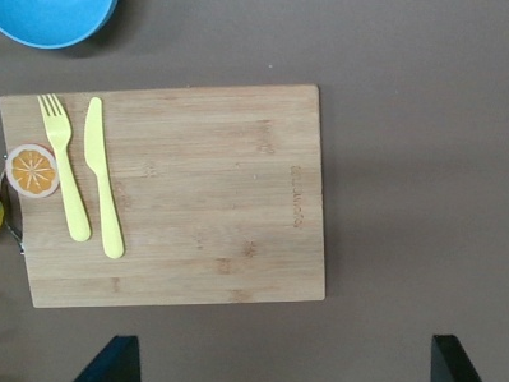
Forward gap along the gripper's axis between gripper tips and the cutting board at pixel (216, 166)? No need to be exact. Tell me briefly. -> 36 cm ahead.
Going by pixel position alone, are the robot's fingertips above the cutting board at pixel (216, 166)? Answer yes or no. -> No.
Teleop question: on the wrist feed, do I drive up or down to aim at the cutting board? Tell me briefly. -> Camera frame says up.
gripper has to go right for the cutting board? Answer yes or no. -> no
